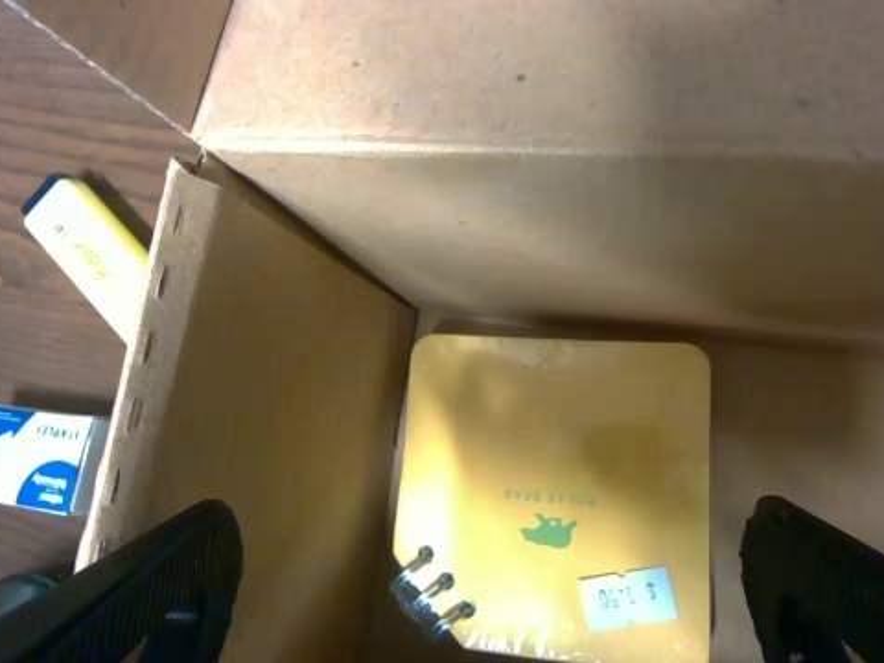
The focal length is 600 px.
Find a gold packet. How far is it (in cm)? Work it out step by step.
Position in the image: (557, 488)
Edges: (396, 492), (709, 503)
Span in pixels = √((709 − 396)² + (503 − 492)²) = 313 px
True span ≈ 8.2 cm
Depth = focal length × true span / span in pixels = 600 × 8.2 / 313 = 15.7 cm
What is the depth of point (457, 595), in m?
0.156
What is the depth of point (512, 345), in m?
0.167
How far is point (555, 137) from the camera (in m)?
0.082
